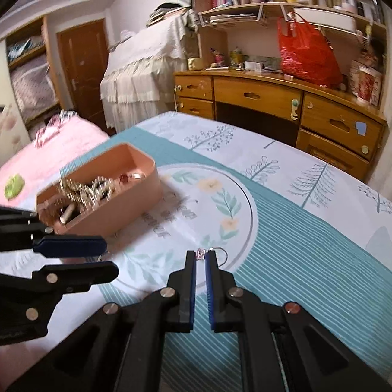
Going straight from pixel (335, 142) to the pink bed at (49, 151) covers 60 in.
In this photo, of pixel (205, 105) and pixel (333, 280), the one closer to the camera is pixel (333, 280).
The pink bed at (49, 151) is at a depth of 35 in.
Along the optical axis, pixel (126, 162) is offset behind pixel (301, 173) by 2 in.
